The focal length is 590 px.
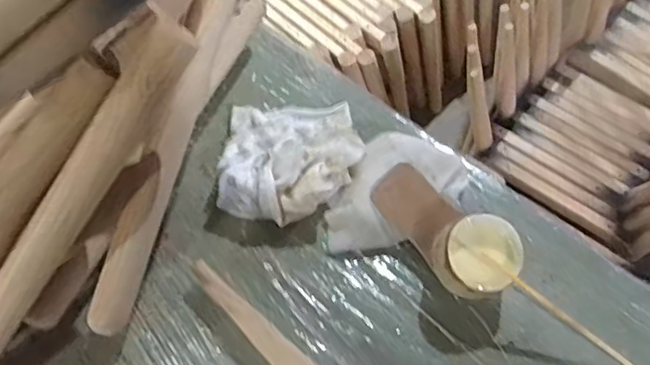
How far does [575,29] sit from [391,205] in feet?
2.766

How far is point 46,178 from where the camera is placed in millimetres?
506

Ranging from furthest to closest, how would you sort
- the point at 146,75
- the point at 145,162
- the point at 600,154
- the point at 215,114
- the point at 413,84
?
1. the point at 413,84
2. the point at 600,154
3. the point at 215,114
4. the point at 145,162
5. the point at 146,75

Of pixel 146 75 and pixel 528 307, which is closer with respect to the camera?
pixel 146 75

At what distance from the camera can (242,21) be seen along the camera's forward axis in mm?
709

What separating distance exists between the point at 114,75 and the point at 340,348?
0.327 meters

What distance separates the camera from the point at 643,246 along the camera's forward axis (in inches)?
41.06

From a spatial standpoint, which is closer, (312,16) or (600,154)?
(600,154)

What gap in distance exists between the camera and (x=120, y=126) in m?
0.487

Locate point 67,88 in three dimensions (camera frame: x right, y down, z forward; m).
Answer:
(-0.200, -0.074, 0.483)

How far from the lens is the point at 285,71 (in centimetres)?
75.7

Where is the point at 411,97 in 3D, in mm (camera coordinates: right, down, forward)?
(238, -233, 1592)

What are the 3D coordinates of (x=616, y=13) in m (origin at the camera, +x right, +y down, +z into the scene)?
(0.686, -0.400, 1.324)

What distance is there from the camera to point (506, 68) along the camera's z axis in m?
1.075

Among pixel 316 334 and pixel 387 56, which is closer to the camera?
pixel 316 334

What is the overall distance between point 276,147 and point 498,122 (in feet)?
2.288

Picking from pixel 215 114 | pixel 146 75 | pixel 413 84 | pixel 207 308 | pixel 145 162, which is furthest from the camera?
pixel 413 84

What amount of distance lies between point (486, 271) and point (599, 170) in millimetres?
706

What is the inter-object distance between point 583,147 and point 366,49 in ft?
1.659

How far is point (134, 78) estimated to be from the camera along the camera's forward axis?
472 millimetres

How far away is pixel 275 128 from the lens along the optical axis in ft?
2.230

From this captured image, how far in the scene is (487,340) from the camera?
58.2 cm

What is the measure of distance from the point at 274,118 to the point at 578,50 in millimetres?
864
